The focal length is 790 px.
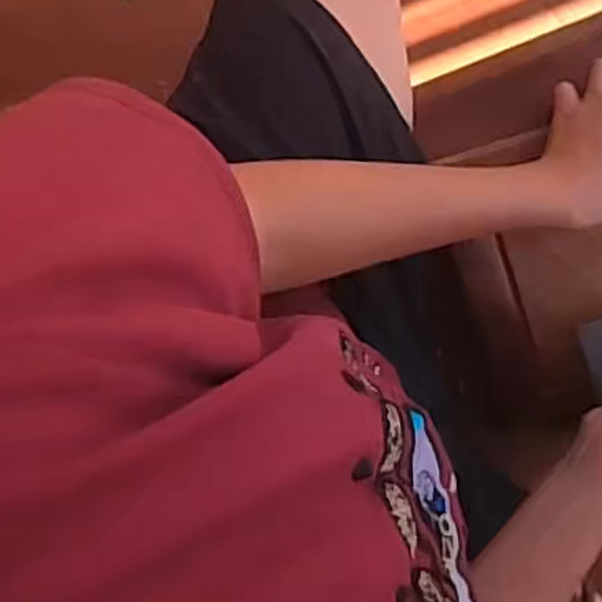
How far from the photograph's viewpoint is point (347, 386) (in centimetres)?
31.1

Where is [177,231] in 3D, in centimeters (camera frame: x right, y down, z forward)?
(-4.0, -2.5, 27.6)

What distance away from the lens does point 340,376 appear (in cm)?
31.2

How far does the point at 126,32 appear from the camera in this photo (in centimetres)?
116.4

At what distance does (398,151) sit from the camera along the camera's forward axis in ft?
1.79

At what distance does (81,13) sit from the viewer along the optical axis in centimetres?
115.3

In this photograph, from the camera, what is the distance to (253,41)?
48.7 centimetres

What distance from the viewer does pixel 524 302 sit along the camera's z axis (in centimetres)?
63.4

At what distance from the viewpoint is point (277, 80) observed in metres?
0.49

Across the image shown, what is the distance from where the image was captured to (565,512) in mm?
521
